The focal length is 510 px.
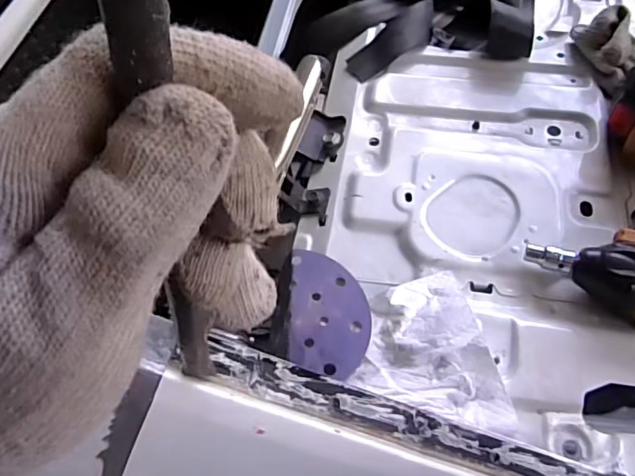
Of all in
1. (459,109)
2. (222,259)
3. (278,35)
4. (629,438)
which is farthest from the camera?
(278,35)

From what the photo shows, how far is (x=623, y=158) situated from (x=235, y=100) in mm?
483

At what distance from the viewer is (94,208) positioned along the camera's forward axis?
115 mm

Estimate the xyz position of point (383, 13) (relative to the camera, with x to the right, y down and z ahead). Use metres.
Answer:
(0.083, -0.282, 0.634)

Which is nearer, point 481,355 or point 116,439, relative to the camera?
point 116,439

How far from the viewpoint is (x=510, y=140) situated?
51.8 cm

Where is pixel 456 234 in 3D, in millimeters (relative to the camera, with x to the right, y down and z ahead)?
(129, -3, 465)

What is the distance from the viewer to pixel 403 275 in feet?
1.493

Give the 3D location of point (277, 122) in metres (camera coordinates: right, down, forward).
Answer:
(-0.011, -0.033, 0.144)

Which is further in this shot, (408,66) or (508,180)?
(408,66)

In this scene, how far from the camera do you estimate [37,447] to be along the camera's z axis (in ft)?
0.421

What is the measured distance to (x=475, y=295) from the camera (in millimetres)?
436

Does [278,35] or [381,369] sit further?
[278,35]

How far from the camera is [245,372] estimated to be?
0.933 feet

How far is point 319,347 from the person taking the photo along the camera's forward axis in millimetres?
410

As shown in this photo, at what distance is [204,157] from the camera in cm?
11.4

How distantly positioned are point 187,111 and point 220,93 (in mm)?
27

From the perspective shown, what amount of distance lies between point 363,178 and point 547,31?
13.02 inches

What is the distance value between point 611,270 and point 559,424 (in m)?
0.127

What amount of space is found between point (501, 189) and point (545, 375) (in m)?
0.179

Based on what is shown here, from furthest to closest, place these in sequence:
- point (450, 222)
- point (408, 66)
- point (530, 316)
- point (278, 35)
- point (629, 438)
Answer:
point (278, 35) → point (408, 66) → point (450, 222) → point (530, 316) → point (629, 438)

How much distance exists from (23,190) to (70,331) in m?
0.034

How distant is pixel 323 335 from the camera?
419mm
